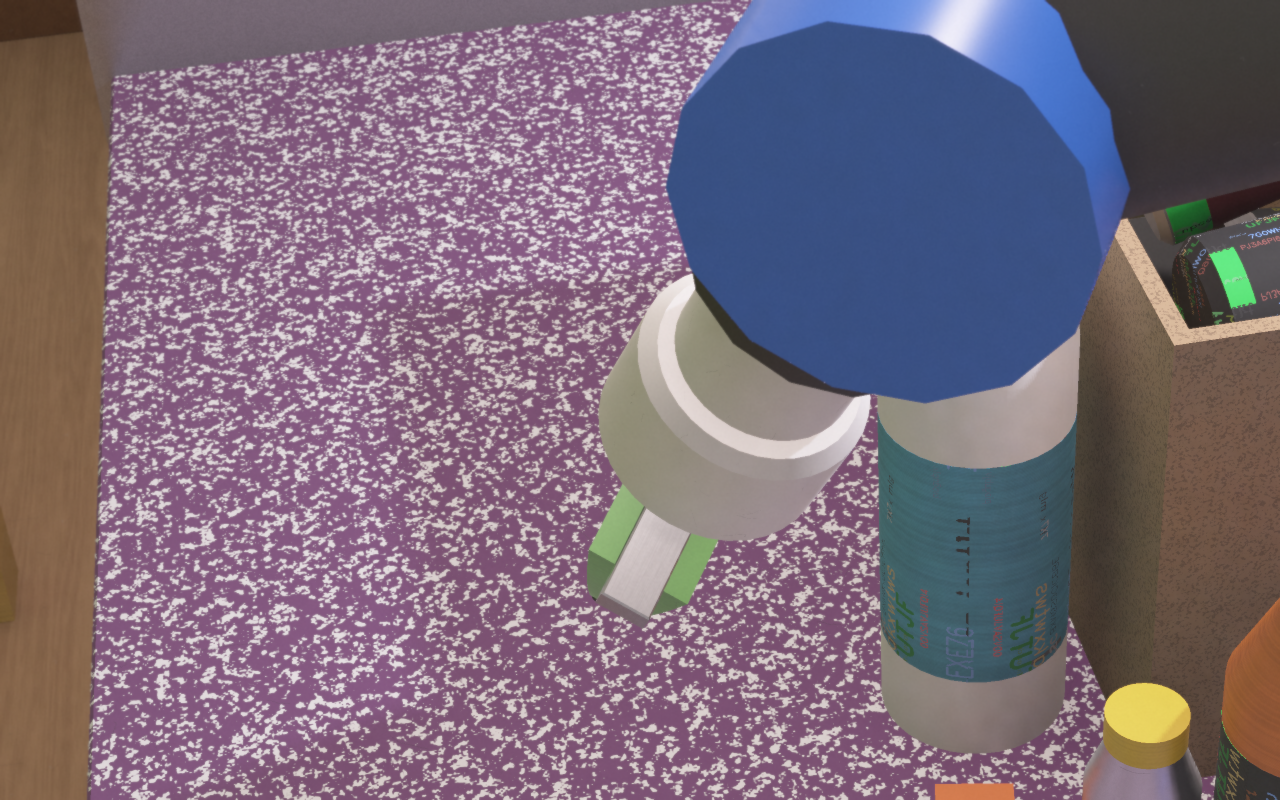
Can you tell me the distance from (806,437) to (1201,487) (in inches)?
13.81

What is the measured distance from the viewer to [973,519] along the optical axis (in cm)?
102.0

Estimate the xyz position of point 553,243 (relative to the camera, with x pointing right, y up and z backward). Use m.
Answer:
(-0.045, 0.082, -1.407)

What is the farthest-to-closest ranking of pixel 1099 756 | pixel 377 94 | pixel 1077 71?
pixel 377 94, pixel 1099 756, pixel 1077 71

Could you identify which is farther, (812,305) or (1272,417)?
(1272,417)

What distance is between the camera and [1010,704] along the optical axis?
108.1cm

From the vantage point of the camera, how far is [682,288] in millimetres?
690

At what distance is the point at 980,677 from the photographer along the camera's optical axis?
1070 millimetres

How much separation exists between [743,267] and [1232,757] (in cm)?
43.1

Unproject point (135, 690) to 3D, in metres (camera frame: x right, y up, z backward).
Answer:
(-0.217, -0.125, -1.158)

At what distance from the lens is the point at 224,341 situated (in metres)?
1.357

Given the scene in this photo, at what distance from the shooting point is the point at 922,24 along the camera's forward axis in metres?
0.528

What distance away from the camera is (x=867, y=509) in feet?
4.007

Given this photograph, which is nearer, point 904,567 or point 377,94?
point 904,567

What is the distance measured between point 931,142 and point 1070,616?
2.112 ft

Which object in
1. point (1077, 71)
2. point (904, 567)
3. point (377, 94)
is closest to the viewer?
point (1077, 71)

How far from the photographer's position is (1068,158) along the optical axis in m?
0.531

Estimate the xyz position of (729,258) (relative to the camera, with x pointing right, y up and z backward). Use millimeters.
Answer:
(19, 30, -576)

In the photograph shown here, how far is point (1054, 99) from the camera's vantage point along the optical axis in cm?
53.2

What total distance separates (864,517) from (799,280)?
652 mm

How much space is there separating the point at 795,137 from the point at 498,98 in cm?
98.8

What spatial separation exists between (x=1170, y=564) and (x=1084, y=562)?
0.370 ft
